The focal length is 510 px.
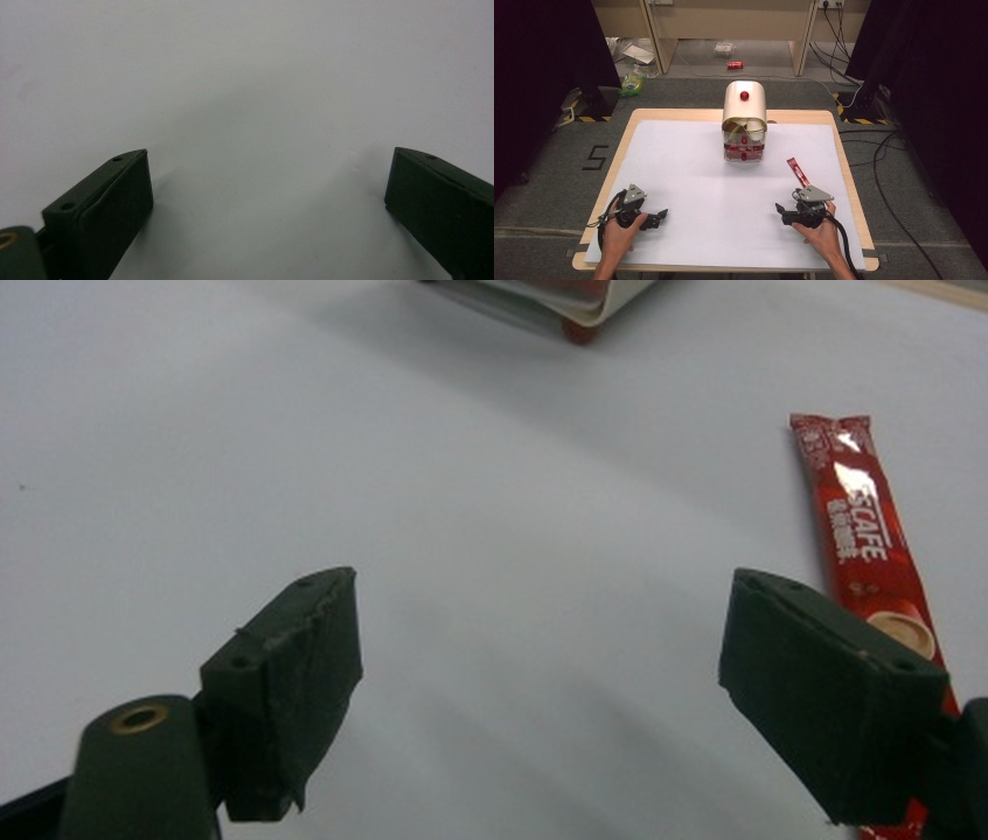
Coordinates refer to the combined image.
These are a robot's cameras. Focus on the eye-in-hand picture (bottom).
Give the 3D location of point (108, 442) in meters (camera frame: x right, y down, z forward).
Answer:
(-0.136, -0.042, 0.178)

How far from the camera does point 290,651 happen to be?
6.8 centimetres

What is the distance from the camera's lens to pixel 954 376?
0.228 metres

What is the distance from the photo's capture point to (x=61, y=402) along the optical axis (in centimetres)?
19.0

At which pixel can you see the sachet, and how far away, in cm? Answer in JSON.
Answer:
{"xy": [865, 525], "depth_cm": 14.8}

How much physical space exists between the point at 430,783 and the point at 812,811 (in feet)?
0.288

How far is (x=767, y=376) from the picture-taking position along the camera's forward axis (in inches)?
8.69

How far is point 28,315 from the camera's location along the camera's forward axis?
226 mm

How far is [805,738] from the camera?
0.240 ft

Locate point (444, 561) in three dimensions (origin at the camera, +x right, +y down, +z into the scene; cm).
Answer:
(-1.5, 0.0, 15.2)

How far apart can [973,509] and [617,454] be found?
0.125m

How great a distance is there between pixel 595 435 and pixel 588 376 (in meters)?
0.038

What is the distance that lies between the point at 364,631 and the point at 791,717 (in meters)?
0.101

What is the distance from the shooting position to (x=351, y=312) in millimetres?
239

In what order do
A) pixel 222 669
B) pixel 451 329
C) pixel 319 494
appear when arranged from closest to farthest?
pixel 222 669, pixel 319 494, pixel 451 329

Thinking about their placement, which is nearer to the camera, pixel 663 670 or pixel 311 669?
pixel 311 669

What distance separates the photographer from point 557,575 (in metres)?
0.151
